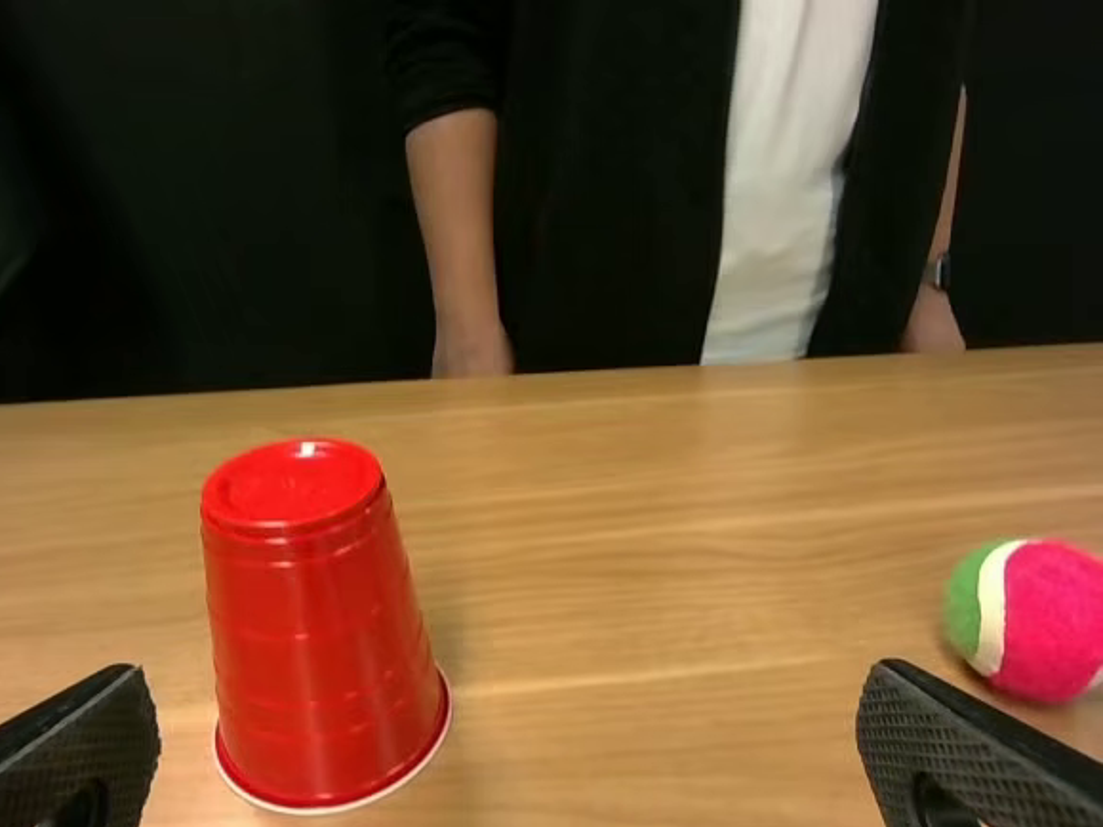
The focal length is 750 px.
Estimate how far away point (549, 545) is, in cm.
41.4
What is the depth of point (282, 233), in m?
0.66
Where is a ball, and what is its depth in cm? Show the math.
Position in the image: (1023, 599)
Edge pixels: (1022, 540), (1022, 696)
Size in pixels = 696 − 540 = 156 px
Actual size ≈ 6.2 cm
Distance = focal length × actual size / size in pixels = 750 × 6.2 / 156 = 29.8 cm
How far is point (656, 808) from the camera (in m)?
0.27
